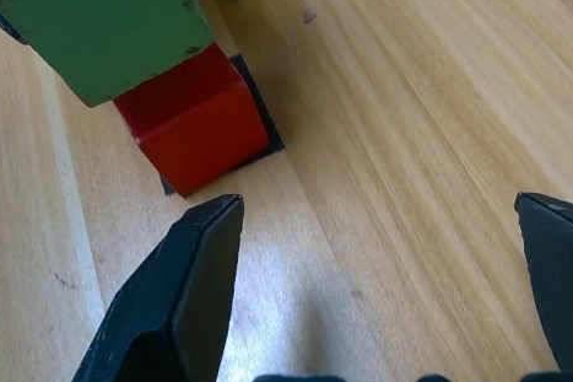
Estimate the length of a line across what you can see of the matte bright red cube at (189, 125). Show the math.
Actual size ≈ 4.0 cm
Endpoints: (143, 152), (249, 90)
Size in pixels = √((249 − 143)² + (152 − 90)²) = 123 px
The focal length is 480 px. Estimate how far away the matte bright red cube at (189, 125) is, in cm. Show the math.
Depth = focal length × actual size ÷ size in pixels = 480 × 4.0 ÷ 123 = 15.6 cm
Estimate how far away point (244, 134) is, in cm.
17.7
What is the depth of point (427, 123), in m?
0.192
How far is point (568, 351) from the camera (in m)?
0.097
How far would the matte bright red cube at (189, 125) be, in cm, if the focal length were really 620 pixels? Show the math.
Depth = focal length × actual size ÷ size in pixels = 620 × 4.0 ÷ 123 = 20.2 cm
